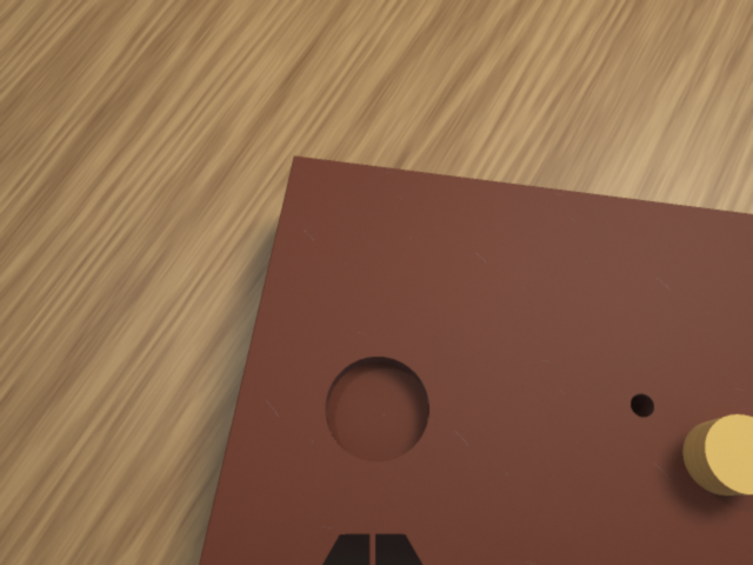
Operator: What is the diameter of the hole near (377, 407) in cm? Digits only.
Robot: 3.4
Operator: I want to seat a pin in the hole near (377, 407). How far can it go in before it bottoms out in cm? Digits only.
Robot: 0.8
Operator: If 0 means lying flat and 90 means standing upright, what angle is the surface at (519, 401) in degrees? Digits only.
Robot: 0
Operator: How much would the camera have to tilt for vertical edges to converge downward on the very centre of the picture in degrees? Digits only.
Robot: 20
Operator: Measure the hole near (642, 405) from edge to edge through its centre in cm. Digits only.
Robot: 0.8
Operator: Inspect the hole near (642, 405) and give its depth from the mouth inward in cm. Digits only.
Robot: 1.4
